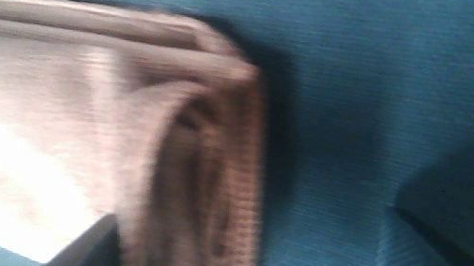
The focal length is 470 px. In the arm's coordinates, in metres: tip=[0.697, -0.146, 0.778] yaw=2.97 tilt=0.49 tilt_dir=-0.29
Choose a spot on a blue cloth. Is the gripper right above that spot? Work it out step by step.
Blue cloth: at (396, 33)
Going straight down, the gripper lands at: (289, 203)
Gap right in the image ≈ 0.025 m
Gap up in the image ≈ 0.052 m
Image right, in the arm's axes = (cos(yaw), sin(yaw)) = (cos(2.97), sin(2.97)) = (-0.985, 0.171)
Image up, in the arm's axes = (-sin(yaw), cos(yaw)) = (-0.171, -0.985)
Move = gap right × image right + gap up × image up = 0.025 × (-0.985, 0.171) + 0.052 × (-0.171, -0.985) = (-0.034, -0.047) m
New position = tip + move = (0.697, -0.146) + (-0.034, -0.047) = (0.663, -0.193) m
Length of the move = √((-0.034)² + (-0.047)²) = 0.058 m
Lined up (within 0.02 m)? 0.058 ≥ 0.02, so no
